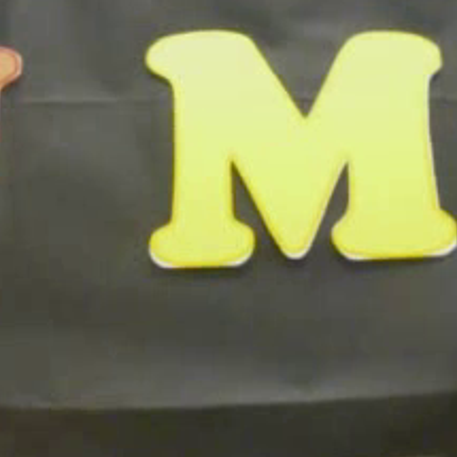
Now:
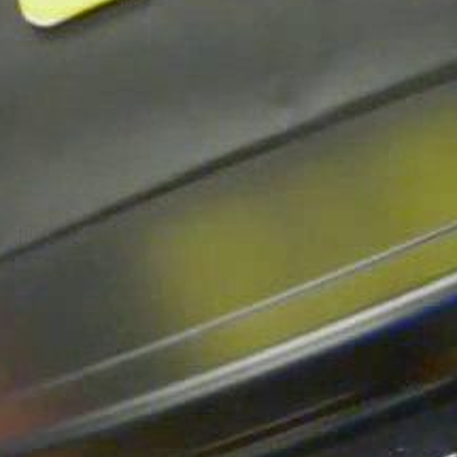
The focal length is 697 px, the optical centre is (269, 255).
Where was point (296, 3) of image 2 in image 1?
[339, 313]
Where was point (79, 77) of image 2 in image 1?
[170, 309]
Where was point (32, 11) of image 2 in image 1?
[157, 252]
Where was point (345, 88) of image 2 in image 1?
[338, 383]
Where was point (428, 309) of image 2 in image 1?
out of view
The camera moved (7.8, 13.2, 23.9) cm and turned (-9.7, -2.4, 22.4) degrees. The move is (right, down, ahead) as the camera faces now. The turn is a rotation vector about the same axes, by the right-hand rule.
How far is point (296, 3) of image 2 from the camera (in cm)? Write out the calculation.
In image 1: (339, 313)
Lens distortion: too large to triangulate
Depth ≈ 49.9 cm
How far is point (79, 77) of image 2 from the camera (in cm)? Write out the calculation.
In image 1: (170, 309)
Lens distortion: too large to triangulate
Depth ≈ 49.9 cm
